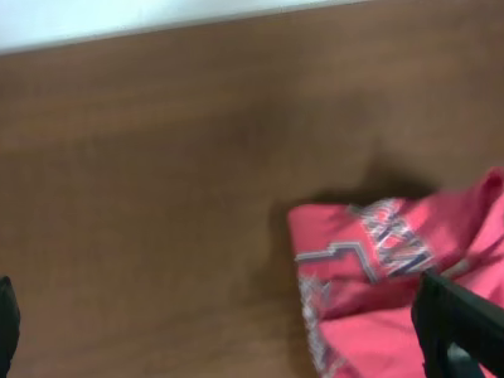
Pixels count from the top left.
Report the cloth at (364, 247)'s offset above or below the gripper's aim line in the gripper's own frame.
0.186 m down
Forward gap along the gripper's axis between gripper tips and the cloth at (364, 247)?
0.246 m
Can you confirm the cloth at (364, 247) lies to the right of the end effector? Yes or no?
Yes
